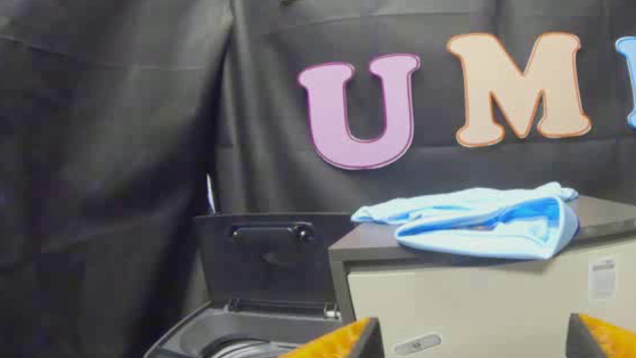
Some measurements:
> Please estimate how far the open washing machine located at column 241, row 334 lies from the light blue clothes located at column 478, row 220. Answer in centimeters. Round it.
Best guess: 56 cm.
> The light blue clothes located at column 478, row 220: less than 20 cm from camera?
No.
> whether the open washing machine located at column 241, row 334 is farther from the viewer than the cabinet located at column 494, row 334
Yes.
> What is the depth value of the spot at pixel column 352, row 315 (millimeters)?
Maybe 371 mm.
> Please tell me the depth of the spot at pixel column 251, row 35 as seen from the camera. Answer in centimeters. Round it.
Somewhere near 91 cm.
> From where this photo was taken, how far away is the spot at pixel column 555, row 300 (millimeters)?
312 mm, roughly.
